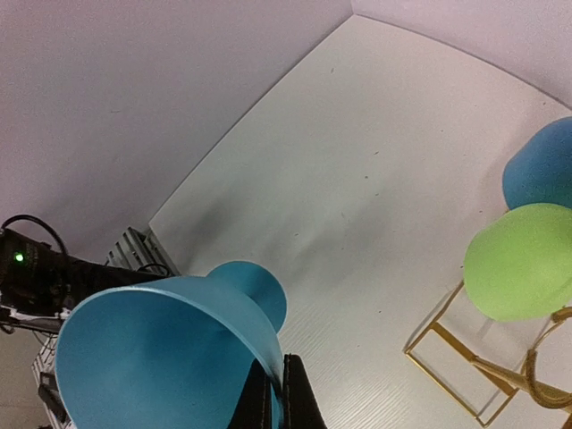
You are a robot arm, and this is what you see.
**Question:** Which of these is closer to the viewer: the bowl seen at (152, 357) or point (426, 167)? Use a full sentence.
**Answer:** Of the bowl seen at (152, 357) and point (426, 167), nearest the camera position is the bowl seen at (152, 357).

**Question:** How far away from the viewer does point (228, 164) sit? Tell me briefly.
**Answer:** The camera is separated from point (228, 164) by 601 mm.

**Question:** Can you tell me which is farther away, point (514, 37) or point (304, 37)? Use a full sentence.
**Answer:** Of point (514, 37) and point (304, 37), the one with the larger depth is point (304, 37).

**Question:** Please give distance of point (228, 164) from point (331, 314). Tell me briefly.
**Answer:** From point (228, 164) to point (331, 314) it is 348 mm.

**Question:** Guess how far point (88, 337) is from the lens. Tell me briefly.
**Answer:** The camera is separated from point (88, 337) by 94 mm.

**Question:** What distance is there between point (514, 37) and the bowl seen at (152, 357)? Use a full sentence.
**Answer:** The segment joining point (514, 37) and the bowl seen at (152, 357) has a length of 665 mm.

**Question:** What's the z-distance of point (120, 248) from the camera? Use a full sentence.
**Answer:** From where the picture was taken, point (120, 248) is about 613 mm away.

